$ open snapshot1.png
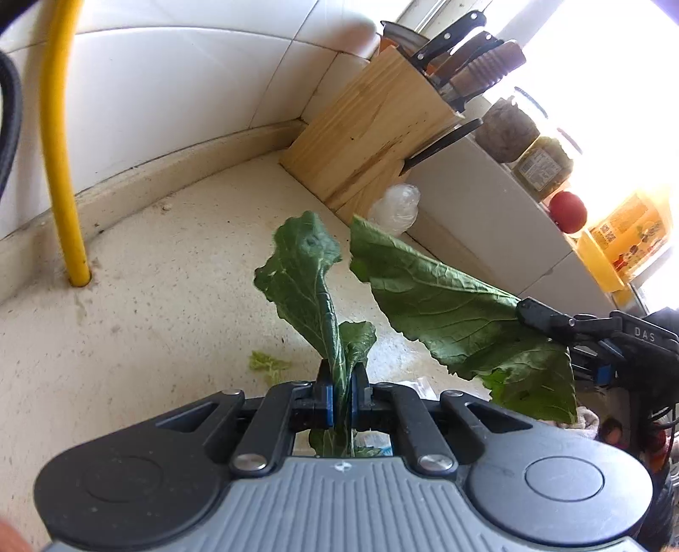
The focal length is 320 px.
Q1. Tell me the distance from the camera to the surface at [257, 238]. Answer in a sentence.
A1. The surface at [257, 238] sits about 29.8 cm away.

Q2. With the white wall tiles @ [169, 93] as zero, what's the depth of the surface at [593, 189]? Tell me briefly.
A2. 22.0 cm behind.

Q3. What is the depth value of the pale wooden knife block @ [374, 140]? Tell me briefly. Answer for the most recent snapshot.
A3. Roughly 32.0 cm from the viewpoint.

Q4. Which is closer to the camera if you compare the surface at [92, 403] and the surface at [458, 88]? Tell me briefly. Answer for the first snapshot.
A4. the surface at [92, 403]

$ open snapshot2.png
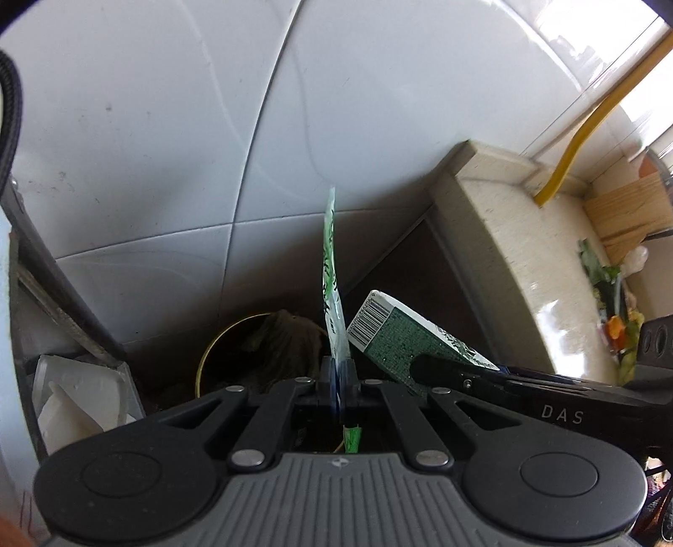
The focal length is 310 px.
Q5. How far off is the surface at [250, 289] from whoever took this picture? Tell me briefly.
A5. Around 37.5 cm.

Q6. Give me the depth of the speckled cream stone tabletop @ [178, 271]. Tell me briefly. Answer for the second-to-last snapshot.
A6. Depth: 23.0 cm.

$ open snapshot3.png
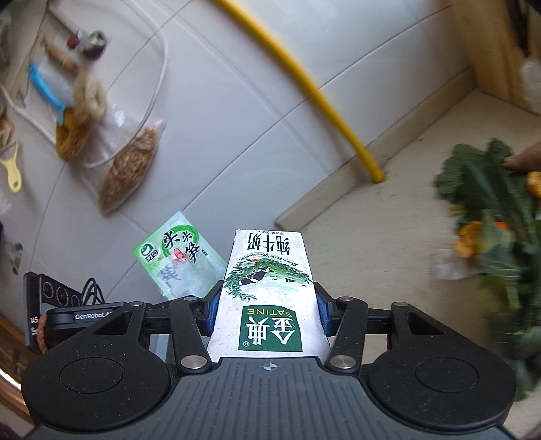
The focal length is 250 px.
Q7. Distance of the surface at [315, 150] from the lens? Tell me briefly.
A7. About 39.3 cm from the camera.

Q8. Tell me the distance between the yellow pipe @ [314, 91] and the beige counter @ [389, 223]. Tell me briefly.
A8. Somewhere around 21.5 cm.

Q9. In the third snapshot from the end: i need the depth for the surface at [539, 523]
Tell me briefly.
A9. 3.6 cm or so.

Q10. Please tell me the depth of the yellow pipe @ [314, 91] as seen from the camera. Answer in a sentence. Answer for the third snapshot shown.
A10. That's 32.8 cm.

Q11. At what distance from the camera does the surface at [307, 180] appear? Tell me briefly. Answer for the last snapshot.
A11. 41.9 cm or so.

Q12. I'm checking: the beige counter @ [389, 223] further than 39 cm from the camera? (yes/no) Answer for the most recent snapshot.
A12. No.

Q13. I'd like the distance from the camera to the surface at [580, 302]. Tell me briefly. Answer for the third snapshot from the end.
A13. Estimated at 40.9 cm.

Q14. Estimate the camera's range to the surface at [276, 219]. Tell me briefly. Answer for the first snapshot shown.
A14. Close to 33.0 cm.

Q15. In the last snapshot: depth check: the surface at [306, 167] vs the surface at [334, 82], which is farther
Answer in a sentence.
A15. My answer is the surface at [306, 167].

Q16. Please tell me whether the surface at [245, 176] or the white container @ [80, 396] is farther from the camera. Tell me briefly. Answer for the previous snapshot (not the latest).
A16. Farther: the white container @ [80, 396]

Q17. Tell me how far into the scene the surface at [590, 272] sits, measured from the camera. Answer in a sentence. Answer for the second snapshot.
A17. The depth is 35.6 cm.

